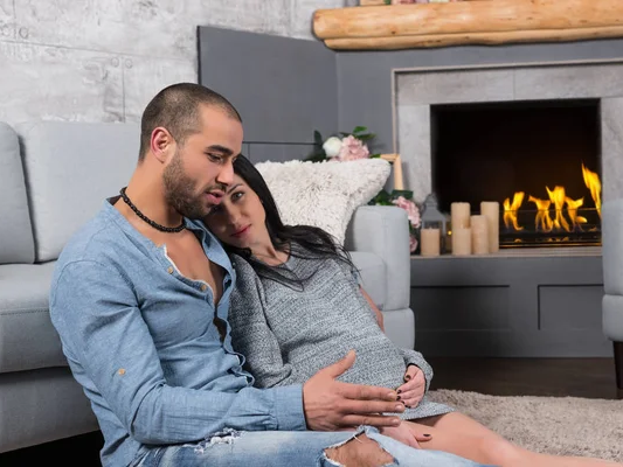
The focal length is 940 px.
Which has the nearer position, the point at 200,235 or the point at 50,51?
the point at 200,235

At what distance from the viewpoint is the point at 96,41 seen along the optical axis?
3.48 meters

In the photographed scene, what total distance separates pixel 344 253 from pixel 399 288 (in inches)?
31.9

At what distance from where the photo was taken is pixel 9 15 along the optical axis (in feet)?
10.4

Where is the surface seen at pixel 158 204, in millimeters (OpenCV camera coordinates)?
(-246, -46, 1518)

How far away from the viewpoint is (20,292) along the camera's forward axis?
1.97m

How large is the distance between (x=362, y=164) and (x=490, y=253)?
1.20 m

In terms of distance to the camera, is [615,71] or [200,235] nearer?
[200,235]

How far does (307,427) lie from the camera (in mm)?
1377

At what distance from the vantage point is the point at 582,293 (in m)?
3.79

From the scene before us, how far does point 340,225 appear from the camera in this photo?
2.80m

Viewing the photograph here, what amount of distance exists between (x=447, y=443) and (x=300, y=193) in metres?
1.20

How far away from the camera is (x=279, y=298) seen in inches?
70.7

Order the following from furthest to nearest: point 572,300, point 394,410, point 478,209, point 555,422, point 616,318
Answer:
point 478,209, point 572,300, point 616,318, point 555,422, point 394,410

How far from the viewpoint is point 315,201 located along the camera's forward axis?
9.21ft

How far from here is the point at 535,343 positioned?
382 cm

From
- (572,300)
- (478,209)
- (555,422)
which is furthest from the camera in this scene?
(478,209)

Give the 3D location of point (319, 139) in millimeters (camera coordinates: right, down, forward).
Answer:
(37, -430, 4305)

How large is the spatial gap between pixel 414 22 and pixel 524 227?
3.38 ft

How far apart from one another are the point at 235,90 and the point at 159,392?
279cm

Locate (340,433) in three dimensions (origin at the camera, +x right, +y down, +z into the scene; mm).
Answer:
(41, 282, 1327)

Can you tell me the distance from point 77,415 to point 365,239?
1.19 metres
